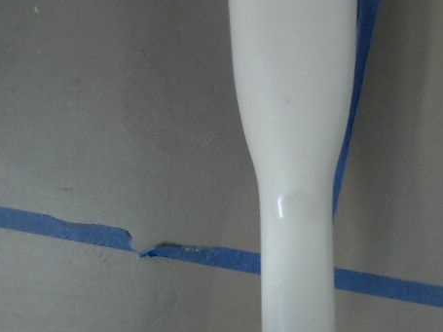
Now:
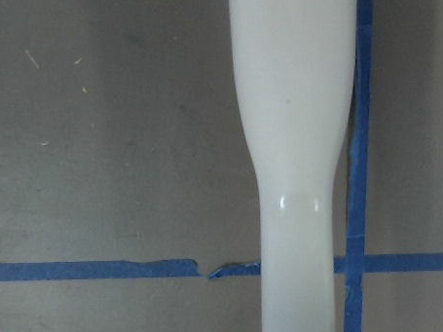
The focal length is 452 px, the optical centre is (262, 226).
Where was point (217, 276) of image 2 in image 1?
[151, 254]
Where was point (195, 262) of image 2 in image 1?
[128, 234]
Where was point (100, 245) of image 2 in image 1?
[25, 193]
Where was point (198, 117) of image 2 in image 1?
[159, 65]
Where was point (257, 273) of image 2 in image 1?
[197, 260]
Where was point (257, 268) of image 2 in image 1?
[198, 255]
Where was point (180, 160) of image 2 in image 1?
[131, 111]
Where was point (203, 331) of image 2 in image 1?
[125, 315]
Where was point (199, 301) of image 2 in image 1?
[125, 279]
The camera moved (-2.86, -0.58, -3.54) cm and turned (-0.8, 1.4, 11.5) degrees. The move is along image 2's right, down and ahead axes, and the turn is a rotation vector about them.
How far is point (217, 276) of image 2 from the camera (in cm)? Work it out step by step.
In image 1: (151, 254)
Lens distortion: small
Without the rotation = (151, 254) rotated by (0.8, -1.4, -11.5) degrees = (147, 271)
Shift in x = 147 - 217 = -70 px
Pixels from centre = 147 - 262 = -115 px
Depth = (focal length × move right - pixels from centre × move ahead) / shift = (452 × (-2.86) - (-115) × (-3.54)) / (-70) = (-1292.72 - 407.1) / (-70) = -1699.82 / (-70) = 24.3 cm
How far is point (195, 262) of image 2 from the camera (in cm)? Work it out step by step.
In image 1: (128, 234)
Lens distortion: small
Without the rotation = (128, 234) rotated by (0.8, -1.4, -11.5) degrees = (120, 256)
Shift in x = 120 - 195 = -75 px
Pixels from centre = 120 - 262 = -142 px
Depth = (focal length × move right - pixels from centre × move ahead) / shift = (452 × (-2.86) - (-142) × (-3.54)) / (-75) = (-1292.72 - 502.68) / (-75) = -1795.4 / (-75) = 23.9 cm
